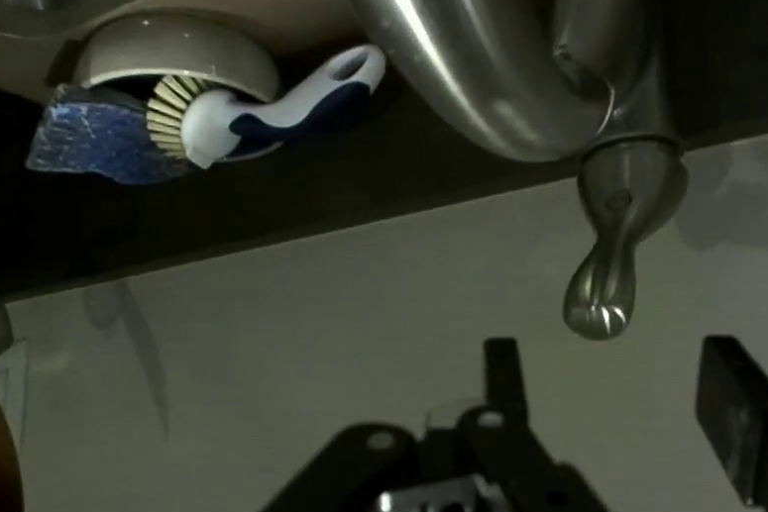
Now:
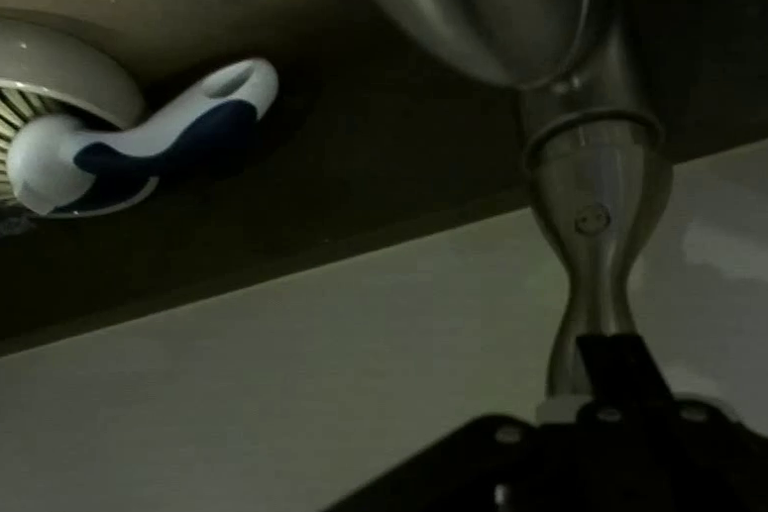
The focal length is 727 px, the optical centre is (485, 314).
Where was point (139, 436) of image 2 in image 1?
[273, 339]
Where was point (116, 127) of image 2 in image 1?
[261, 101]
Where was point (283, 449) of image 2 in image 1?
[386, 356]
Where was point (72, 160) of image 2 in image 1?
[227, 127]
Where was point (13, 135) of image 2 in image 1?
[185, 107]
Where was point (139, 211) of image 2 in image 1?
[269, 157]
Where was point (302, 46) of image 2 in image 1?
hidden
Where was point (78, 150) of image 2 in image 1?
[232, 119]
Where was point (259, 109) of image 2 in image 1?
[371, 87]
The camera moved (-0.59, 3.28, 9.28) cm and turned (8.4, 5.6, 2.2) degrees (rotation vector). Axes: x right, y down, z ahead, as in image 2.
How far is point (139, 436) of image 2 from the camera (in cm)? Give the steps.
Same point in image 1: (273, 339)
Lens distortion: small
With the camera's turn undone = (273, 339) rotated by (-8.4, -5.6, -2.2) degrees = (192, 460)
Parallax in x = 192 - 139 = 53 px
Pixels from centre = 192 - 485 = -293 px
Depth = (focal length * move right - pixels from centre * move ahead) / parallax = (727 * (-0.59) - (-293) * 9.28) / 53 = (-428.93 - (-2719.04)) / 53 = 2290.11 / 53 = 43.2 cm
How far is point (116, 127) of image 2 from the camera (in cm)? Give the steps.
Same point in image 1: (261, 101)
Lens distortion: small
With the camera's turn undone = (261, 101) rotated by (-8.4, -5.6, -2.2) degrees = (183, 217)
Parallax in y = 217 - 127 = 90 px
Pixels from centre = 217 - 314 = -97 px
Depth = (focal length * move down - pixels from centre * move ahead) / parallax = (727 * 3.28 - (-97) * 9.28) / 90 = (2384.56 - (-900.16)) / 90 = 3284.72 / 90 = 36.5 cm
